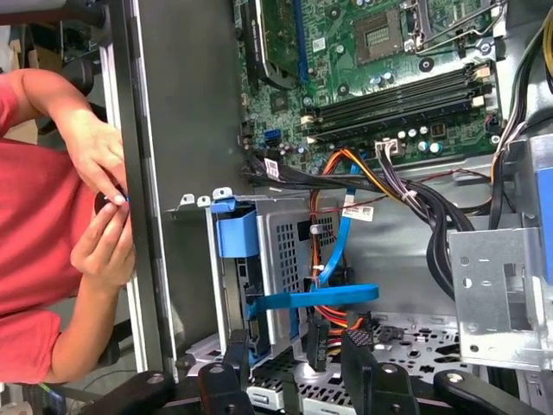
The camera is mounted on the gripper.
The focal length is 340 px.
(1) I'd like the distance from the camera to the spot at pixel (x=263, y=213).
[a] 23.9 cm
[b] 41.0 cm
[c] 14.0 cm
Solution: a
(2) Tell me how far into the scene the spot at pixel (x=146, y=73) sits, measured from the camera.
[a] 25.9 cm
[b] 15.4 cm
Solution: a
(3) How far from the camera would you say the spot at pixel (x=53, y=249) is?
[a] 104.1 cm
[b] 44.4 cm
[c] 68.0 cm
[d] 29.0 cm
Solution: c
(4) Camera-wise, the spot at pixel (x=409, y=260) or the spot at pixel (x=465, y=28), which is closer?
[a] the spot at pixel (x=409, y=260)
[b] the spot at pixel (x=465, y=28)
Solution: b
